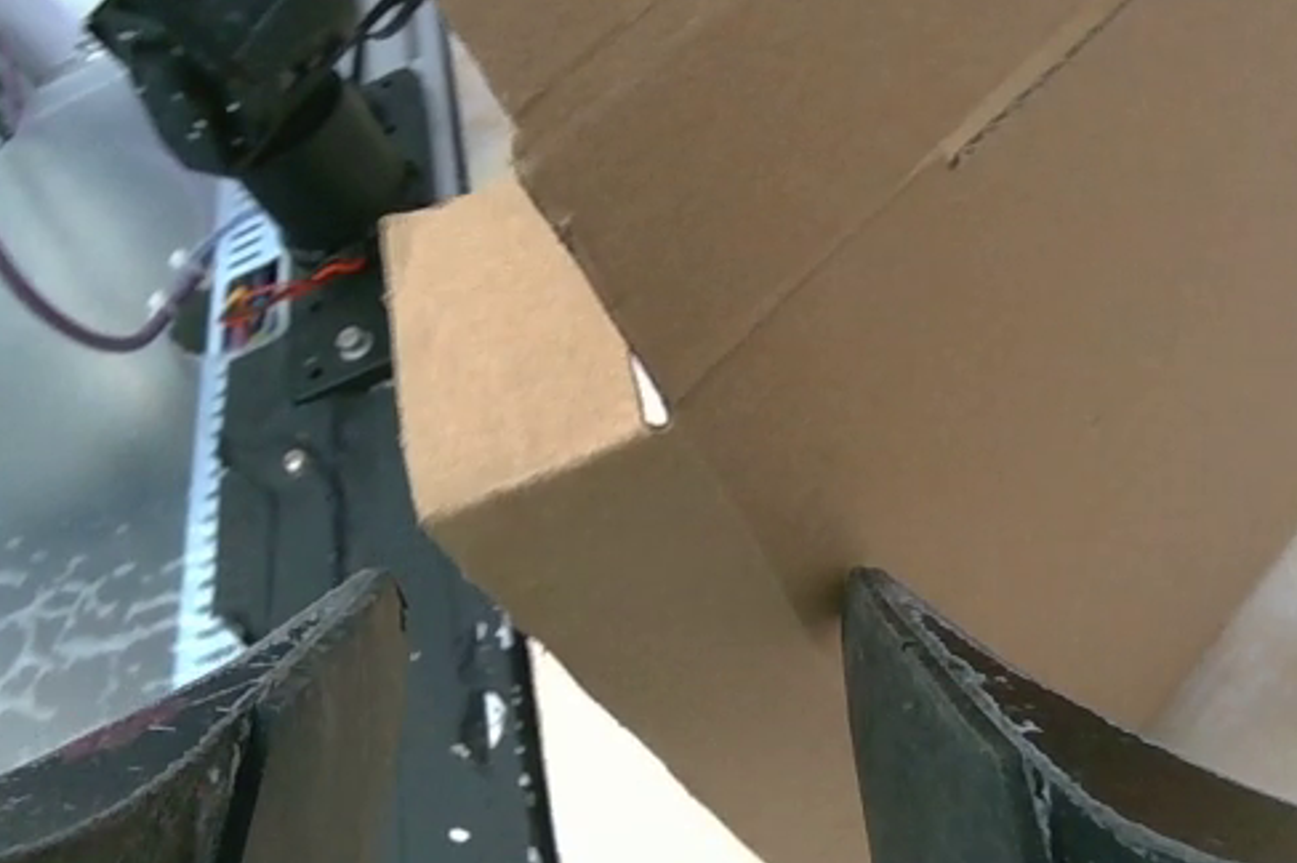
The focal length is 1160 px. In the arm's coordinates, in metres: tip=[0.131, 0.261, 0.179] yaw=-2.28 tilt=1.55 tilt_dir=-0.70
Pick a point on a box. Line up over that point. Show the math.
Box: pixel (930, 49)
Going straight down, the gripper lands at: (622, 595)
Error right in the picture ≈ 0.052 m
Error up in the picture ≈ 0.027 m
Picture right, in the arm's axes = (cos(yaw), sin(yaw)) = (cos(-2.28), sin(-2.28)) = (-0.651, -0.759)
Picture up, in the arm's axes = (-sin(yaw), cos(yaw)) = (0.759, -0.651)
Move = error right * picture right + error up * picture up = 0.052 * (-0.651, -0.759) + 0.027 * (0.759, -0.651) = (-0.013, -0.057) m
Target = tip + move = (0.131, 0.261) + (-0.013, -0.057) = (0.118, 0.204) m
Distance to move = sqrt((-0.013)^2 + (-0.057)^2) = 0.058 m
Lined up already (within 0.02 m)? 0.058 >= 0.02, so no
